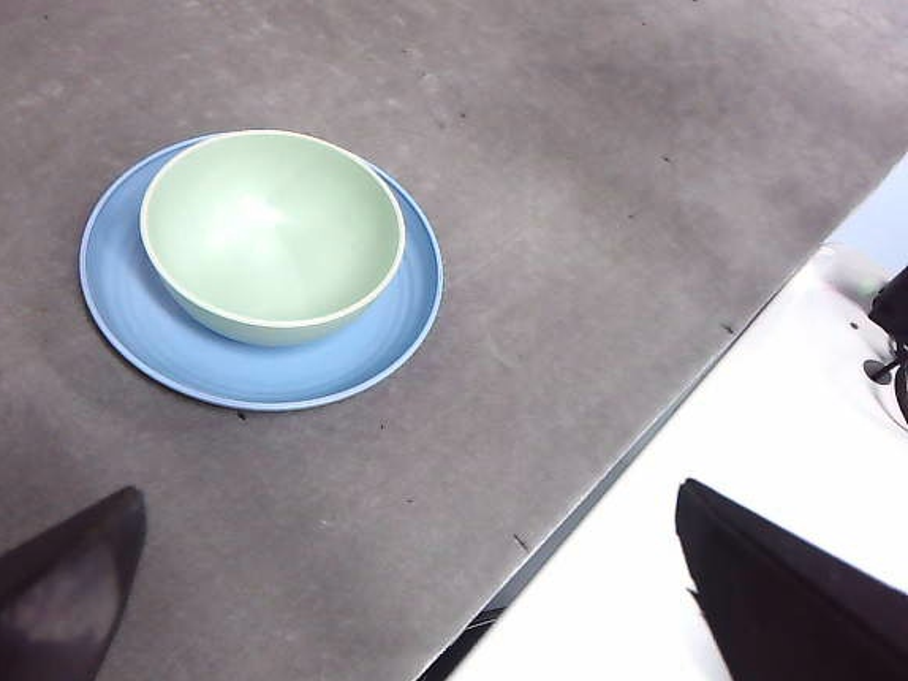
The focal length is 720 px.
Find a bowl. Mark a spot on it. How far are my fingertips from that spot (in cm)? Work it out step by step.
Where the fingertips would meet: pixel (419, 502), depth ~ 12.3 cm
Bowl: pixel (272, 233), depth ~ 44.2 cm
Ahead = object depth - fingertip depth = 44.2 - 12.3 = 31.9 cm
Right of the fingertips ~ -8.8 cm
Down from the fingertips ~ -8.9 cm
Distance = sqrt(ahead**2 + right**2 + down**2) = sqrt(31.9**2 + (-8.8)**2 + (-8.9)**2) = 34.3 cm
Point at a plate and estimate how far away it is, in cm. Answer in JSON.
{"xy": [217, 369], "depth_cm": 38.3}
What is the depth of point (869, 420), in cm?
45.8
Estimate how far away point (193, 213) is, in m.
0.407
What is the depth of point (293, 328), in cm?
35.8
